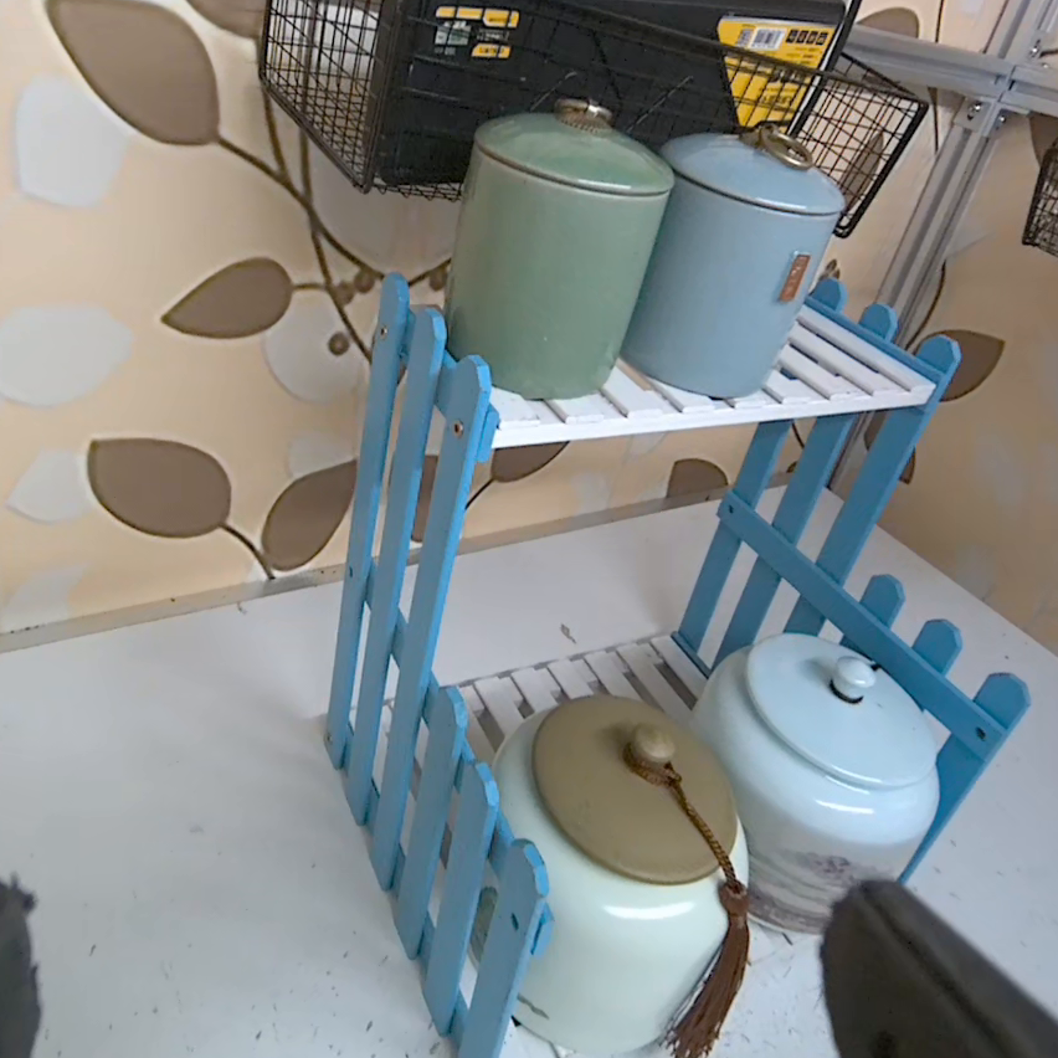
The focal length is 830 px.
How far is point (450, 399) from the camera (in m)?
0.34
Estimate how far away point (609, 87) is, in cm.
39.0
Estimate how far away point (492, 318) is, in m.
0.33
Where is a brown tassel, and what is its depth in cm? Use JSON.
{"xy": [692, 1035], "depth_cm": 38.0}
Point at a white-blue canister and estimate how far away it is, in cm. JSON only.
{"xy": [750, 217], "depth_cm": 33.2}
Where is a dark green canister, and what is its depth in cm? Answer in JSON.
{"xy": [568, 186], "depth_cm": 29.7}
